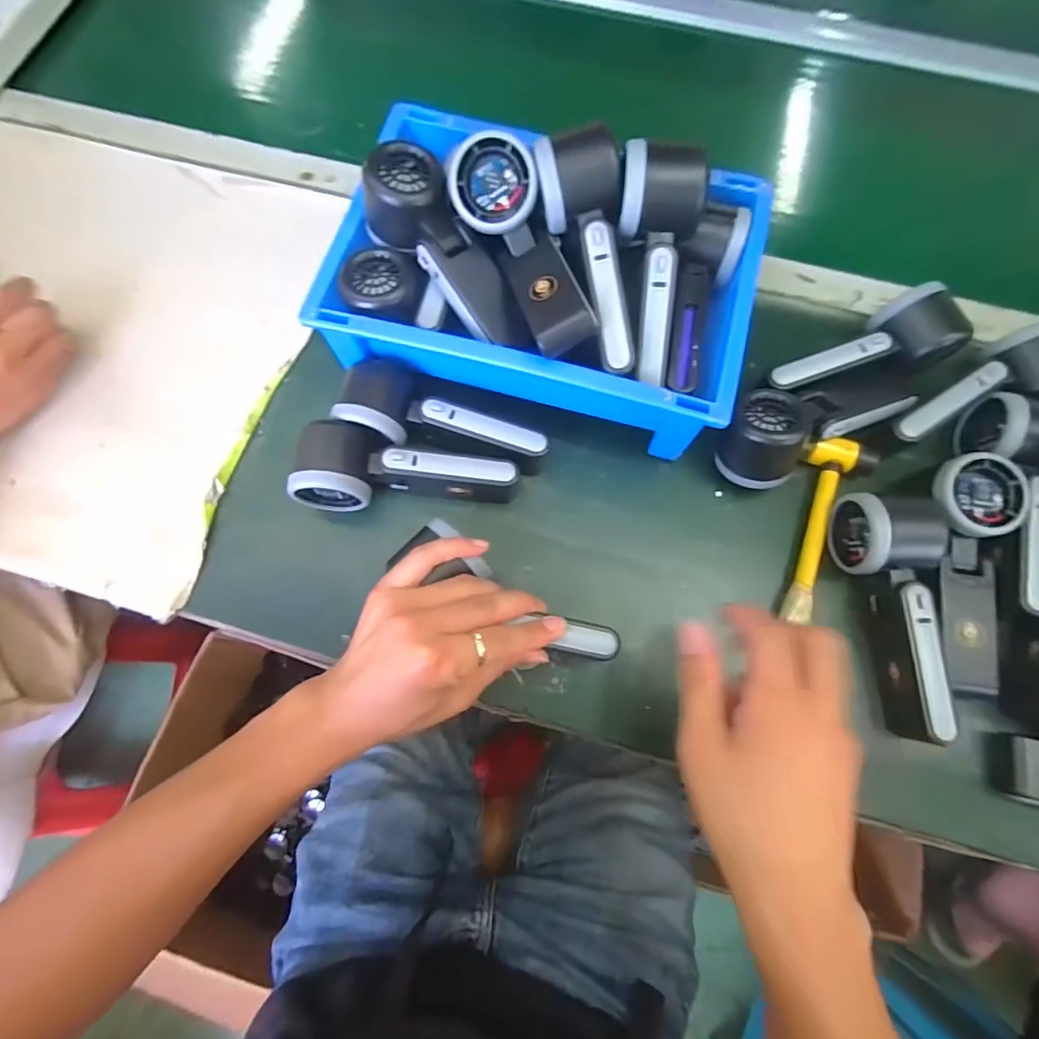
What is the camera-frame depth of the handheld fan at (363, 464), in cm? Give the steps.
Edge pixels: (296, 448), (510, 499)
True size parallel to the image plane ≈ 16.9 cm
Size in the image = √((510 - 296)² + (499 - 448)²) = 220 px
Focal length ≈ 530 px
Depth = focal length · true size / size in the image = 530 · 16.9 / 220 = 40.7 cm
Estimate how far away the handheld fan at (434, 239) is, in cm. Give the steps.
Edge pixels: (385, 142), (498, 345)
True size parallel to the image plane ≈ 17.1 cm
Size in the image = √((498 - 385)² + (345 - 142)²) = 232 px
Depth = focal length · true size / size in the image = 530 · 17.1 / 232 = 39.1 cm
